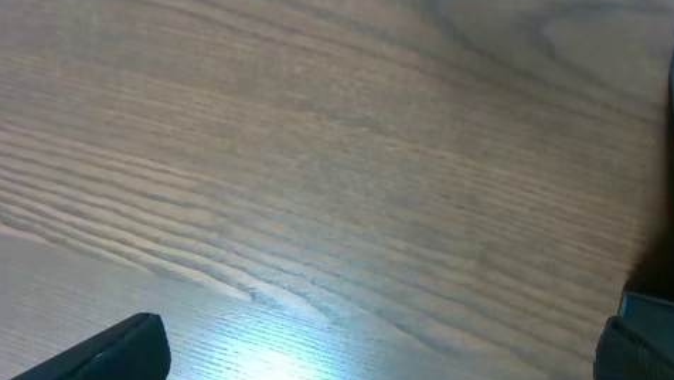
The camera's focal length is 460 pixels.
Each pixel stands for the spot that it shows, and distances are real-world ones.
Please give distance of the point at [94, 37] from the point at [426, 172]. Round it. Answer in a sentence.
I'd say 28 centimetres.
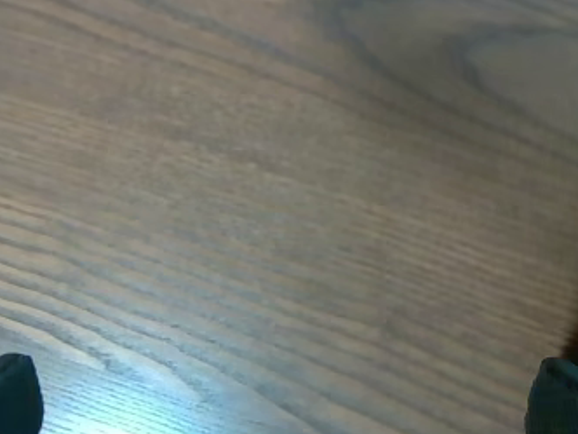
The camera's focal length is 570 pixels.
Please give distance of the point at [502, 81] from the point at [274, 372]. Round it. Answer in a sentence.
I'd say 23 centimetres.
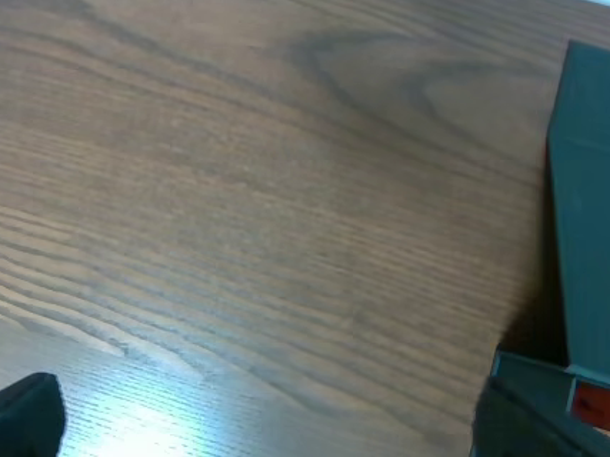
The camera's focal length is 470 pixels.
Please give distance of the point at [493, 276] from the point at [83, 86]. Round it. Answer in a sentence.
I'd say 34 centimetres.
